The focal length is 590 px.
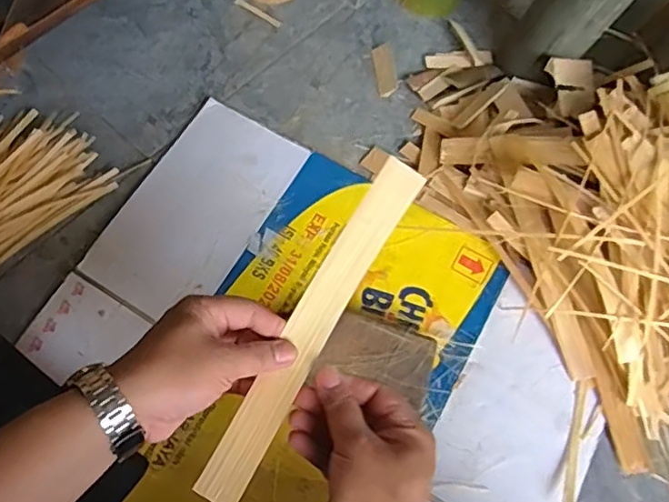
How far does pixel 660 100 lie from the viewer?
0.706 m

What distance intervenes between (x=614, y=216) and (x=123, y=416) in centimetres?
51.7

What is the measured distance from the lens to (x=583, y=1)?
69.7cm

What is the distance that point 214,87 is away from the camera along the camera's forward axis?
2.439 ft

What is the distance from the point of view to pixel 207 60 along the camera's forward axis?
760 millimetres

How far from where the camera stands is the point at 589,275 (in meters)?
0.643

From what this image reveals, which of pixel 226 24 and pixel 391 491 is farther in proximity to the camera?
pixel 226 24

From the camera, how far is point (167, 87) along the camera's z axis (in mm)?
735

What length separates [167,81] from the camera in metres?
0.740

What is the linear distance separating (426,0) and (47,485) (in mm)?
752

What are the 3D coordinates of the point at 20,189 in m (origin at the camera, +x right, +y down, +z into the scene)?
(-0.352, -0.069, 0.609)

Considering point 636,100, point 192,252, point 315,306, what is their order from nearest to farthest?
point 315,306, point 192,252, point 636,100

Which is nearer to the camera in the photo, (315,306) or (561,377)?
(315,306)

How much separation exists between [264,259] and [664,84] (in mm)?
451

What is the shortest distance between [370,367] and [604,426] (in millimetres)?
238

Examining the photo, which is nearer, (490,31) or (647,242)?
(647,242)

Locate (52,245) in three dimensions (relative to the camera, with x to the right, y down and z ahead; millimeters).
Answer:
(-318, -7, 616)

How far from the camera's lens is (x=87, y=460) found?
13.46 inches

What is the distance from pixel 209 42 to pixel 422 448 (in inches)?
23.32

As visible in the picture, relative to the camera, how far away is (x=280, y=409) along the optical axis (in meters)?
0.423

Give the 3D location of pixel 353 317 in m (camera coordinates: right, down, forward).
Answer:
(0.012, 0.068, 0.609)

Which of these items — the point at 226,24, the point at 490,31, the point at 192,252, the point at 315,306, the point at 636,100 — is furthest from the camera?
the point at 490,31

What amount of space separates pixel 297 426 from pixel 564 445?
1.060 feet
